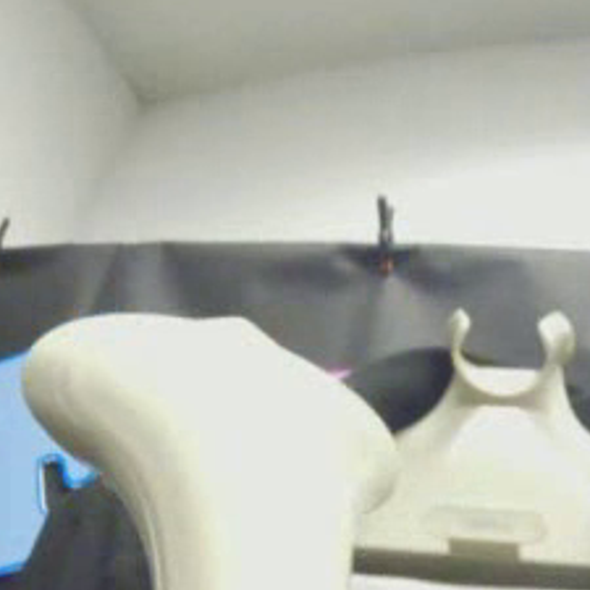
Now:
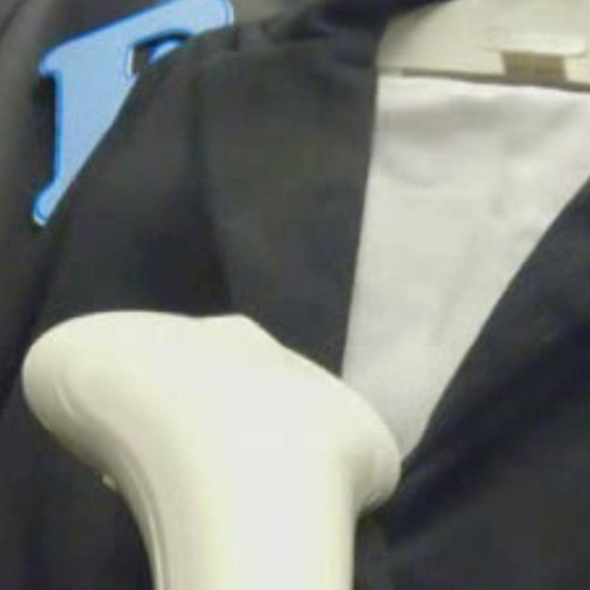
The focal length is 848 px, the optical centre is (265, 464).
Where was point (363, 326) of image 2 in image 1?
out of view
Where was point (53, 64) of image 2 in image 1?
out of view
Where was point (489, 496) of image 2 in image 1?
out of view
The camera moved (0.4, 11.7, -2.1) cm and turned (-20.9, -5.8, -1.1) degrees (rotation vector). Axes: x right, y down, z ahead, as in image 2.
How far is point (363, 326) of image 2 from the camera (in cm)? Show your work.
In image 1: out of view, so can't triangulate
Estimated depth ≈ 28.0 cm
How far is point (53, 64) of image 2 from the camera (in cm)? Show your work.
In image 1: out of view, so can't triangulate
Estimated depth ≈ 91.2 cm
